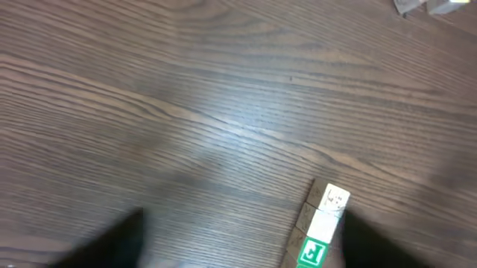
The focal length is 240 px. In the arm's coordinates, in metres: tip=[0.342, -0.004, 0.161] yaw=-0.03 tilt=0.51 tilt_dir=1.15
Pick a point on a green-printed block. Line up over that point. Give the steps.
Green-printed block: pixel (311, 256)
Going straight down, the gripper lands at: (204, 166)
Offset right in the picture ~ 0.112 m
Offset up in the picture ~ -0.094 m
Picture right, in the arm's axes = (cos(yaw), sin(yaw)) = (cos(-0.03), sin(-0.03)) = (1.000, -0.030)
Picture up, in the arm's axes = (-sin(yaw), cos(yaw)) = (0.030, 1.000)
Move = offset right * picture right + offset up * picture up = 0.112 * (1.000, -0.030) + (-0.094) * (0.030, 1.000) = (0.109, -0.097) m
New position = tip + move = (0.342, -0.004) + (0.109, -0.097) = (0.451, -0.101) m
Distance to move = sqrt(0.109**2 + (-0.097)**2) = 0.146 m
Lined up to begin with (within 0.02 m)? 0.146 >= 0.02, so no
